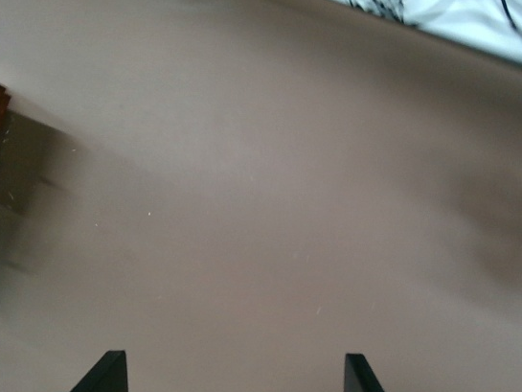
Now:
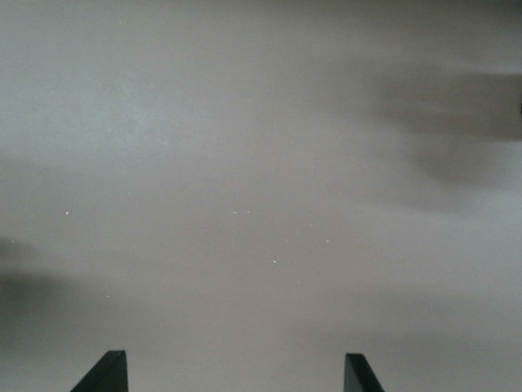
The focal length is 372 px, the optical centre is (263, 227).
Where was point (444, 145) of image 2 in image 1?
[507, 247]
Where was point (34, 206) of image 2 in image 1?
[124, 200]
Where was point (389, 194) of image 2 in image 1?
[442, 278]
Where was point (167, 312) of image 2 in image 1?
[207, 327]
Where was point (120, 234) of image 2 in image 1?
[188, 244]
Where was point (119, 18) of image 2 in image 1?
[244, 66]
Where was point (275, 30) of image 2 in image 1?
[375, 107]
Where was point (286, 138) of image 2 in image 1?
[360, 202]
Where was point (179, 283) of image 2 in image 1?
[226, 303]
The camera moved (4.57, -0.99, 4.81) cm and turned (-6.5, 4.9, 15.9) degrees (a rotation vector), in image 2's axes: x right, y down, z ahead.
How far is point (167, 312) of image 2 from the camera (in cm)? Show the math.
Match in image 1: (207, 327)
Lens distortion: small
Without the rotation = (207, 327) rotated by (6.5, -4.9, -15.9) degrees = (200, 300)
Parallax in x = 200 − 167 = 33 px
Pixels from centre = 200 − 263 = -63 px
Depth = (focal length × move right − pixels from centre × move ahead) ÷ parallax = (372 × 4.57 − (-63) × 4.81) ÷ 33 = (1700.04 − (-303.03)) ÷ 33 = 2003.07 ÷ 33 = 60.7 cm
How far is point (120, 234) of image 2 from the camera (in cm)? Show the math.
Match in image 1: (188, 244)
Lens distortion: small
Without the rotation = (188, 244) rotated by (6.5, -4.9, -15.9) degrees = (157, 227)
Parallax in x = 157 − 120 = 37 px
Pixels from centre = 157 − 263 = -106 px
Depth = (focal length × move right − pixels from centre × move ahead) ÷ parallax = (372 × 4.57 − (-106) × 4.81) ÷ 37 = (1700.04 − (-509.86)) ÷ 37 = 2209.9 ÷ 37 = 59.7 cm
